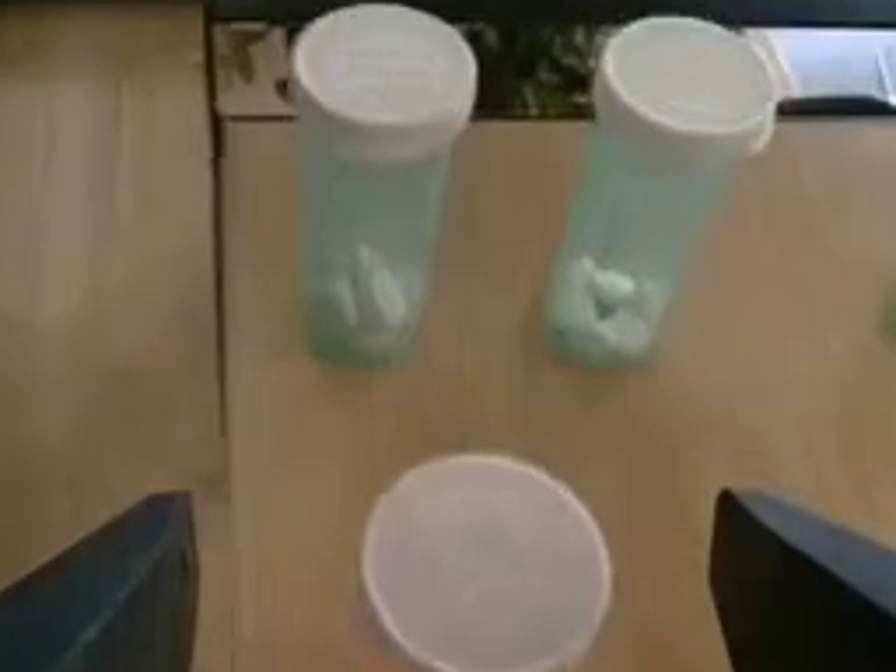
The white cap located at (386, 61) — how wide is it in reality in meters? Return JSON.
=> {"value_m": 0.03}
